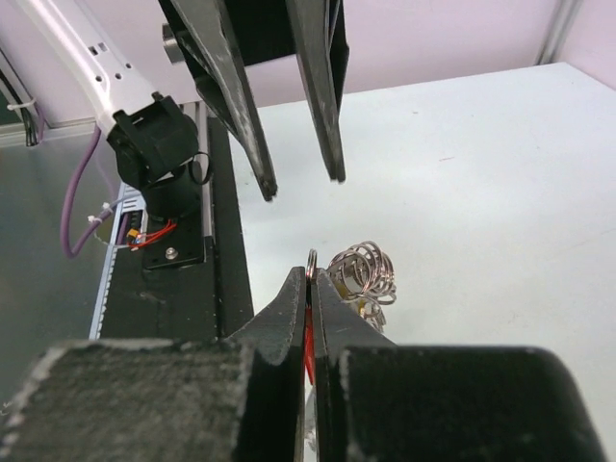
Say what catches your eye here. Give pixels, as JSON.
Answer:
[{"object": "keyring", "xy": [363, 272]}]

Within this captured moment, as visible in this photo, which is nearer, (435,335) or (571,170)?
(435,335)

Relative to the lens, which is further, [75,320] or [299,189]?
[299,189]

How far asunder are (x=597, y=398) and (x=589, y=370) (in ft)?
0.084

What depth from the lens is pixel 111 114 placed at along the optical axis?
37.5cm

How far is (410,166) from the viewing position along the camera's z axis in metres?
0.547

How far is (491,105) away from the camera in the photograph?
66.0 centimetres

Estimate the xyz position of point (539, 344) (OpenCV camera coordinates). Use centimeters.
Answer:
(21.4, 10.4, 35.1)

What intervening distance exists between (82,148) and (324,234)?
451 millimetres

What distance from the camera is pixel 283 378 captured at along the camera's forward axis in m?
0.045

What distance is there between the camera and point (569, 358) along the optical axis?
1.117 feet

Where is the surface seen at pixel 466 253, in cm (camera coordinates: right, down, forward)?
(17.7, 2.3, 43.2)

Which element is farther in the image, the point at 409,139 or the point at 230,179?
the point at 409,139

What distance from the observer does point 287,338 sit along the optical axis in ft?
0.262

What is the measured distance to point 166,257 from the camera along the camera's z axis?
1.423 ft

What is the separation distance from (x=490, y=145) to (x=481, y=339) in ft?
1.117

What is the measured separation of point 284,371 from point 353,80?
0.778 meters

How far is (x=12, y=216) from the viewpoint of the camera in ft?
1.674
